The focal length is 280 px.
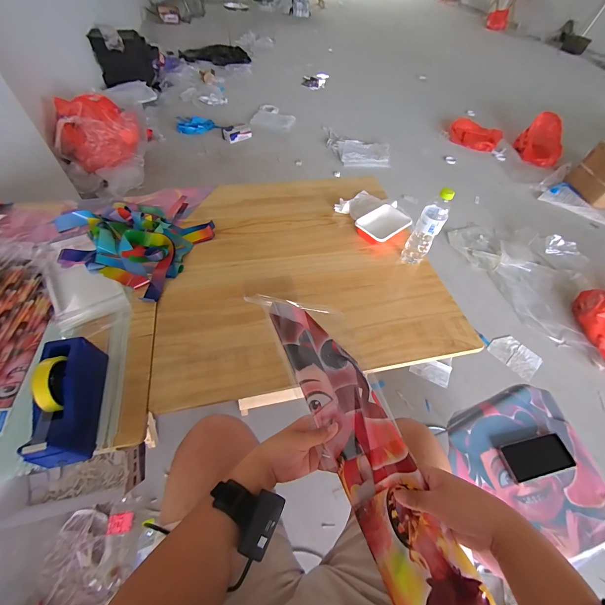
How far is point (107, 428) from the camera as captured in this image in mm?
564

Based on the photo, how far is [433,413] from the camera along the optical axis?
1107 millimetres

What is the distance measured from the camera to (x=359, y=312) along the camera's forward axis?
0.712m

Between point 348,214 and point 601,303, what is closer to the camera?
point 348,214

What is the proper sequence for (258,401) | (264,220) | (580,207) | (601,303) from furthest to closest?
(580,207) → (601,303) → (258,401) → (264,220)

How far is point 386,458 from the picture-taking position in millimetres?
417

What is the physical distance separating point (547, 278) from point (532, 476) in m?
1.387

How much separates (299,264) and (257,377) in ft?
1.099

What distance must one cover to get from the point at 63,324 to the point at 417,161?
257.1 cm

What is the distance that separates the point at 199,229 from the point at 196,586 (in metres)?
0.787

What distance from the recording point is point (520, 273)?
1583 millimetres

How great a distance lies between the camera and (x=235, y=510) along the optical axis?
0.380 m

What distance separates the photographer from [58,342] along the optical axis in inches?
22.09

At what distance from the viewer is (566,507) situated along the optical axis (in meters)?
0.601

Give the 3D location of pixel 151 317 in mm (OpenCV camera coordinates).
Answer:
(-370, 37, 693)

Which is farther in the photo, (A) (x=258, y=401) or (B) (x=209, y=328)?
(A) (x=258, y=401)

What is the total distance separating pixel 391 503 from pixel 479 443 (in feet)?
1.312

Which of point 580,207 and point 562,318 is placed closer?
point 562,318

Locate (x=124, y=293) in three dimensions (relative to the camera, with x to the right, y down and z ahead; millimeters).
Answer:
(-457, -22, 725)

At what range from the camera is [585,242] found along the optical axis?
184.3cm

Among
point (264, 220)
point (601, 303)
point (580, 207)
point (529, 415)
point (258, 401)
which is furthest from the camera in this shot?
point (580, 207)

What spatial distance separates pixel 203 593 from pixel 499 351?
4.541 ft

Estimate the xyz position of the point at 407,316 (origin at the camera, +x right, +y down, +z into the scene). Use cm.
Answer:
(27.4, 3.7, 73.6)
